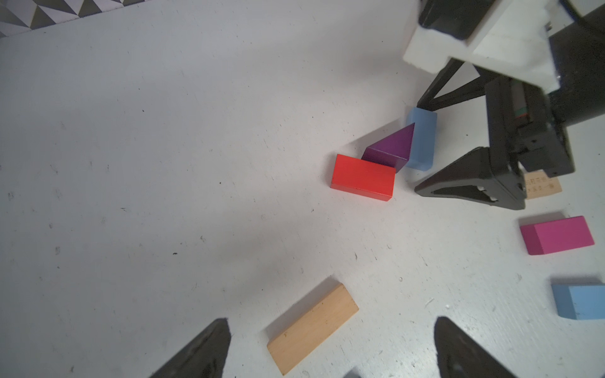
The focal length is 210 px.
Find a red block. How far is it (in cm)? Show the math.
Location: (362, 177)
Endpoints: (333, 170), (393, 185)
Span in pixels = sqrt((393 - 333)^2 + (185 - 170)^2) = 62 px
Physical span ≈ 5.8 cm
Distance = focal length * physical span / span in pixels = 210 * 5.8 / 62 = 19.6 cm
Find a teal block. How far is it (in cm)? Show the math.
Location: (421, 117)
Endpoints: (417, 169), (422, 109)
Span in pixels = sqrt((422 - 417)^2 + (169 - 109)^2) = 60 px
Physical span ≈ 6.1 cm
Distance = focal length * physical span / span in pixels = 210 * 6.1 / 60 = 21.4 cm
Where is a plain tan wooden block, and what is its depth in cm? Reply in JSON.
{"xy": [290, 347], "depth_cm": 16.6}
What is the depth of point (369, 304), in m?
0.188
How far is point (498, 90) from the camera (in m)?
0.146
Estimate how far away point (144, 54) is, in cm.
24.2
